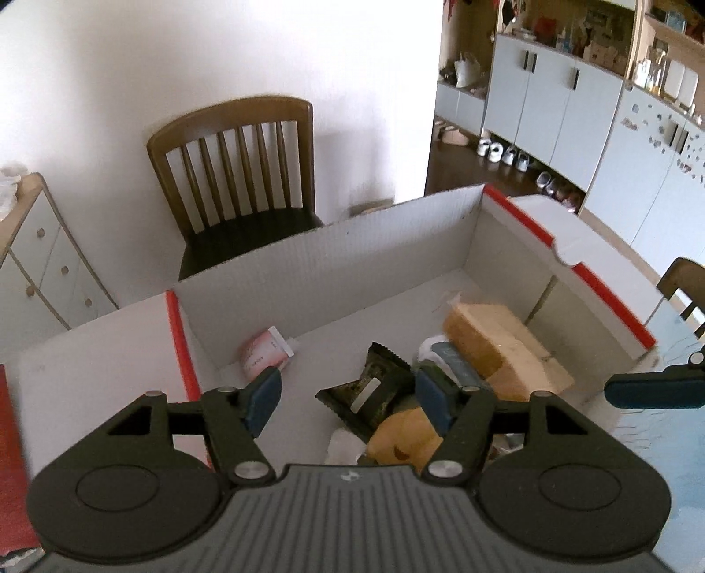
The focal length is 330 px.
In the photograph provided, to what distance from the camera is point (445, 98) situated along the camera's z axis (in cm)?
235.8

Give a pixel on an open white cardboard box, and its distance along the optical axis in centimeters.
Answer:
(308, 260), 23.6 centimeters

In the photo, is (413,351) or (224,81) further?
(224,81)

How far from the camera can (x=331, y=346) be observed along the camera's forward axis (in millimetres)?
287

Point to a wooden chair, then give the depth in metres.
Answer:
(238, 167), 0.877 metres

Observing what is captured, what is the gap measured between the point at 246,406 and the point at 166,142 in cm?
84.6

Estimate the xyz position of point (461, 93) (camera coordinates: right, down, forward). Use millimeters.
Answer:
(908, -1588, 2177)

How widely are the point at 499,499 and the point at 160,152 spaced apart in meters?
0.92

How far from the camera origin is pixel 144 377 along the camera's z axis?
263 mm

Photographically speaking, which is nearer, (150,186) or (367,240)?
(367,240)

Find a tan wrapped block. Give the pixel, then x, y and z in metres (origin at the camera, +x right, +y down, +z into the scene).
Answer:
(498,344), at (0.102, 0.035, 0.206)

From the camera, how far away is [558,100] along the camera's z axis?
147.2 centimetres

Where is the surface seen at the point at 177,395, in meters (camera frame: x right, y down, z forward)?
(-0.150, 0.090, 0.254)

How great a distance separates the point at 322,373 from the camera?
0.27 m

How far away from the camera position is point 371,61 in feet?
2.69

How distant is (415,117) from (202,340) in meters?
1.10

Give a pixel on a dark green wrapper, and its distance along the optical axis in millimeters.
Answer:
[375,383], 225 millimeters

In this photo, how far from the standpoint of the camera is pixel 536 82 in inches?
60.79

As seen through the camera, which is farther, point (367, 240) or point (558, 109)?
point (558, 109)

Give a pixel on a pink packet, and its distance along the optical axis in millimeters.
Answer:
[264, 352], 251 millimeters

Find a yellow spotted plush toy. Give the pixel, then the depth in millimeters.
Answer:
(406, 436), 178 millimeters

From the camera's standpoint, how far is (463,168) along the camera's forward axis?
2089mm

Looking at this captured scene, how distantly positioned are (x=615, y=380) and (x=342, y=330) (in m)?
0.23
